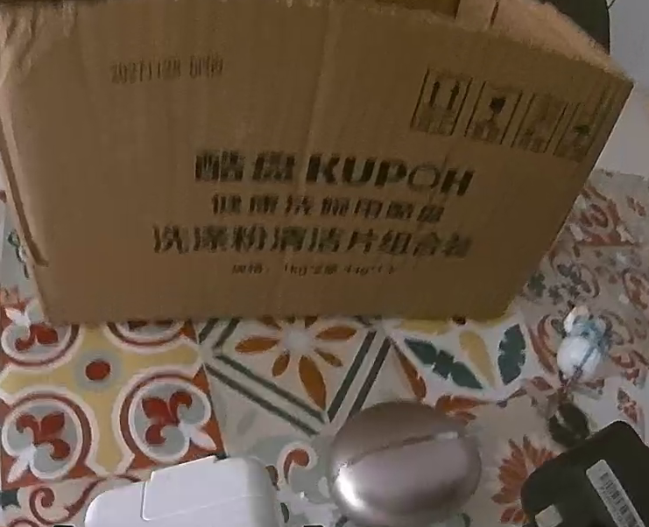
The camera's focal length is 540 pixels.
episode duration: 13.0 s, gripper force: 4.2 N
1. Can you tell how far the open cardboard box located at 281,177 is from the camera, in centimetres? Just the number.
18.8
2. what's the real distance the point at 229,69 to the open cardboard box located at 281,177
I need it in centimetres. Just the number.
4.7
3. I want the one farther from the camera, the point at 528,313 or the point at 229,69.
point at 528,313
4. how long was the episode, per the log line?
13.0 s
5. please estimate depth for the point at 567,227
I need it in centimetres. Just the number.
37.5
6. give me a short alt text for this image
Cardboard box and small items on patterned surface
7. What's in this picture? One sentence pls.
A brown cardboard box with Chinese text stands on a colorful tile-patterned surface, with a white plastic item, a shiny rounded pinkish item, a black item and a small trinket in front of or beside it.
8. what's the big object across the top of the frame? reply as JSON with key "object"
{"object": "cardboard box"}
